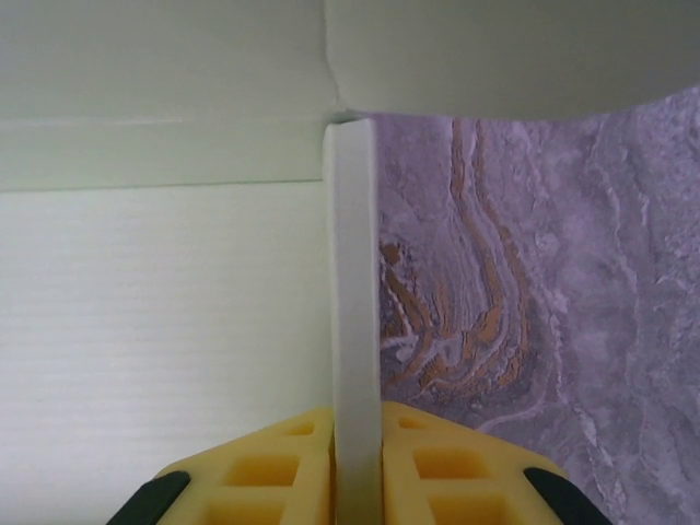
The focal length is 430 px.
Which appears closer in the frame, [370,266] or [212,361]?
[370,266]

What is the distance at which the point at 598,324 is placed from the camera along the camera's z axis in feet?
0.365

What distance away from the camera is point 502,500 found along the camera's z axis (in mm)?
58

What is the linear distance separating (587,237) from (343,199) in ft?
0.248

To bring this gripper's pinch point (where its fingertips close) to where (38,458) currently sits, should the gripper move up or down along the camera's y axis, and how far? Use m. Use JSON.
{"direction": "down", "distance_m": 0.018}

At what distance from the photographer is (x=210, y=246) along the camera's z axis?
115 millimetres

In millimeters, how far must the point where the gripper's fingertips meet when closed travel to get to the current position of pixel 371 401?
24

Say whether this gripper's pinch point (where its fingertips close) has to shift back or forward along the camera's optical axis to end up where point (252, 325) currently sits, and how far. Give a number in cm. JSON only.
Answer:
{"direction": "forward", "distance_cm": 2.2}

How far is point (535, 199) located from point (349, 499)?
0.283 ft

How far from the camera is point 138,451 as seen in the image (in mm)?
116

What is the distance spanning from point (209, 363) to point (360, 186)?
7.1cm

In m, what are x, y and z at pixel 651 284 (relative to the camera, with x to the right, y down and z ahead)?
(0.079, 0.006, 0.112)

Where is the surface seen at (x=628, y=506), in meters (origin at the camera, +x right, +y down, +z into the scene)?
(0.071, 0.062, 0.108)

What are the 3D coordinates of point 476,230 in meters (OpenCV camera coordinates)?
(0.033, -0.009, 0.113)

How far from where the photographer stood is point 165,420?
4.56 inches

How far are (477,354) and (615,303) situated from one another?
3.9 cm

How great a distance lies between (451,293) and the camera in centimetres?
11.2

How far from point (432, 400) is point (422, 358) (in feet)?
0.037

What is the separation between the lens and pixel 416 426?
81mm

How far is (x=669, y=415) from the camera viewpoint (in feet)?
0.360

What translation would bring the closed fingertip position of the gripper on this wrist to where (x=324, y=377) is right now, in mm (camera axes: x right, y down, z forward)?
(-8, -5, 20)

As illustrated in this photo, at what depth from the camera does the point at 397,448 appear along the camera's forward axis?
0.070 metres

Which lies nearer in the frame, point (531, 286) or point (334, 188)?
point (334, 188)

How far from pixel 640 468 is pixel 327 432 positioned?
87 millimetres

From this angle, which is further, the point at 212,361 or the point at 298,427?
the point at 212,361
